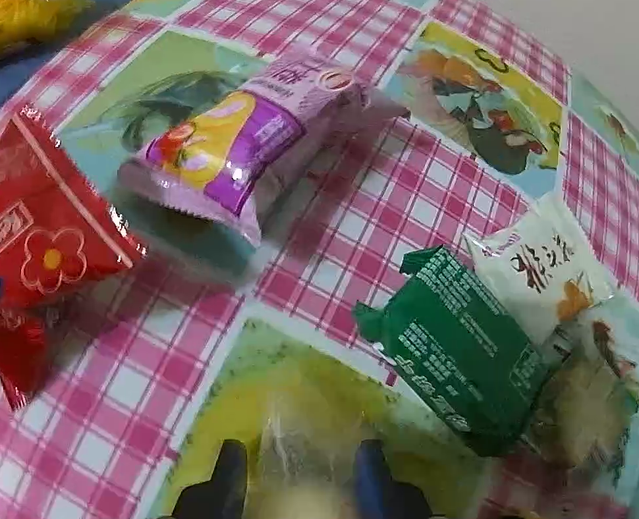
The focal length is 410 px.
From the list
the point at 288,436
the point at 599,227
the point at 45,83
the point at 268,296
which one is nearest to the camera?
the point at 288,436

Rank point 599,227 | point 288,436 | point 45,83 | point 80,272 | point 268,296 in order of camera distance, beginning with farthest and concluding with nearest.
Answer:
point 599,227 > point 45,83 > point 268,296 > point 288,436 > point 80,272

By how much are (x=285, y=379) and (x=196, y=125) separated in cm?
9.4

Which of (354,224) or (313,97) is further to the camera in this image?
(354,224)

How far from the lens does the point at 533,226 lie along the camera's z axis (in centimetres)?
17.3

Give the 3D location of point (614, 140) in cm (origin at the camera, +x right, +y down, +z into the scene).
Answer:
(24.6, -11.6, 26.6)

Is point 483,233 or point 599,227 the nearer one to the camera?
point 483,233

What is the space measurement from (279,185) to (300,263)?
3.2 cm

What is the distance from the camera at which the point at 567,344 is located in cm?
17.7

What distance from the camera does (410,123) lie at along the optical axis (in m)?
0.201

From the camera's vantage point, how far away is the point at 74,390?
11.6cm

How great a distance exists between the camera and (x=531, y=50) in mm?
279

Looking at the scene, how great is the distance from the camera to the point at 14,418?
0.347 ft

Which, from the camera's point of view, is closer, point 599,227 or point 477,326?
point 477,326

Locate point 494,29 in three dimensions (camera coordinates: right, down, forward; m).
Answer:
(0.141, -0.196, 0.272)

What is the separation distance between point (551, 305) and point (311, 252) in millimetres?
106

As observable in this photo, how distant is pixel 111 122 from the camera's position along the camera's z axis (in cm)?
16.4

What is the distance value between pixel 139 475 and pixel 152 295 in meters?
0.064

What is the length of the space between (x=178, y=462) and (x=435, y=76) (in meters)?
0.239

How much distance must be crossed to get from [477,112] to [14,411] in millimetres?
270

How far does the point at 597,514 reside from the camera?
0.144 metres

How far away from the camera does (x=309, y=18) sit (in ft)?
0.727

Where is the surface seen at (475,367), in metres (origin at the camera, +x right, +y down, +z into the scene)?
(0.054, 0.035, 0.129)
